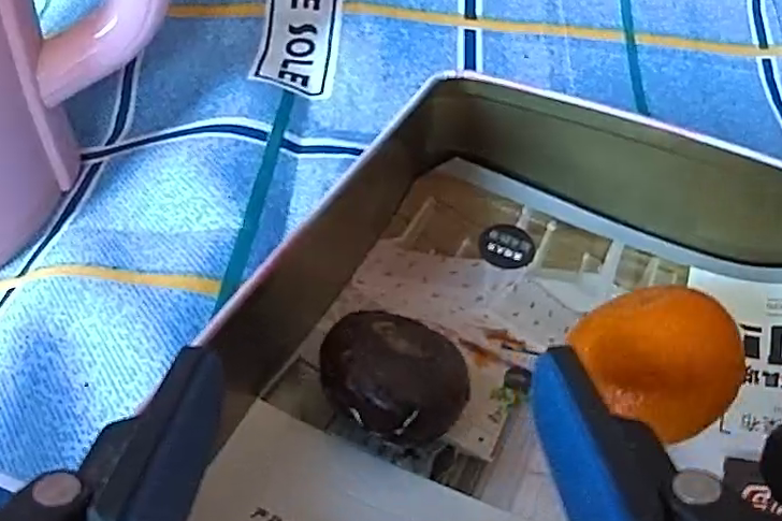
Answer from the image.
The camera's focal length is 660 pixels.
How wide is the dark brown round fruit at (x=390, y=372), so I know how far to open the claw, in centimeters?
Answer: 3.7 centimeters.
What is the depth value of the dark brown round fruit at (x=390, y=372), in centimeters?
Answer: 14.5 centimeters.
